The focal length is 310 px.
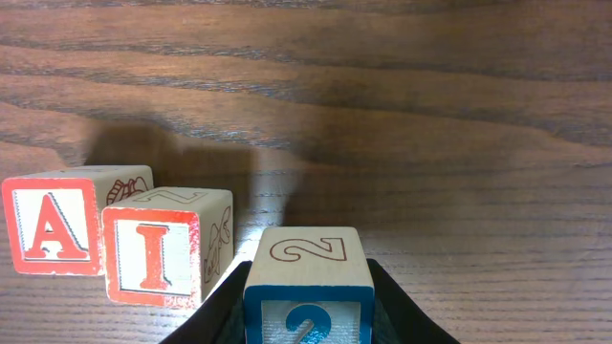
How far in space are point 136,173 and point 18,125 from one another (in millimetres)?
57

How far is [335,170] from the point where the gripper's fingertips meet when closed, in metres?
0.040

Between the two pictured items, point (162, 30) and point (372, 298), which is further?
point (162, 30)

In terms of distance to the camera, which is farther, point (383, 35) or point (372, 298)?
point (383, 35)

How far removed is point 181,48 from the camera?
0.363ft

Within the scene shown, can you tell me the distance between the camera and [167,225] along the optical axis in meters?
0.087

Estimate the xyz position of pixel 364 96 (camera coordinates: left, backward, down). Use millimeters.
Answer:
(-21, -107, -26)

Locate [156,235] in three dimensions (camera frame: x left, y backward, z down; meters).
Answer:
(0.042, -0.088, 0.018)

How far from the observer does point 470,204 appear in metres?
0.109

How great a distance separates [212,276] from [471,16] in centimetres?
11.8

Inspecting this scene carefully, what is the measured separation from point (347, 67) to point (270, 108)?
1.20 inches

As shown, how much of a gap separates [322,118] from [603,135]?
0.093 meters

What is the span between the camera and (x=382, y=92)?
10.6cm

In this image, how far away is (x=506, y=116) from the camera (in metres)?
0.104

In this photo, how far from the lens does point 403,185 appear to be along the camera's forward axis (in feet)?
0.361

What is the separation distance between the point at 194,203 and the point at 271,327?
44mm

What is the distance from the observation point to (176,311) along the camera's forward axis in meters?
0.125

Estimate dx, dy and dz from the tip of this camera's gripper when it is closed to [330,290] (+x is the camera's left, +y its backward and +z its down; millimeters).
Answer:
(-6, 24, -7)

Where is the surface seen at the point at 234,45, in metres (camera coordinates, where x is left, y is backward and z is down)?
(0.024, -0.109, -0.044)

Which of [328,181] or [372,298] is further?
[328,181]

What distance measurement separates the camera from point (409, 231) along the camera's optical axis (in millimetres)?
112

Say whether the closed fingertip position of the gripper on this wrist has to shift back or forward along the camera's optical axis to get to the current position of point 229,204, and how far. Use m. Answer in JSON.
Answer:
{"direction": "forward", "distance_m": 0.018}

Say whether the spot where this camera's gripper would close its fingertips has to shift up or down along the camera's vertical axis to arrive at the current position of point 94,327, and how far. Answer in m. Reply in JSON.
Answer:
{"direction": "down", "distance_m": 0.031}

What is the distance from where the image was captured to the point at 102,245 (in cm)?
9.0
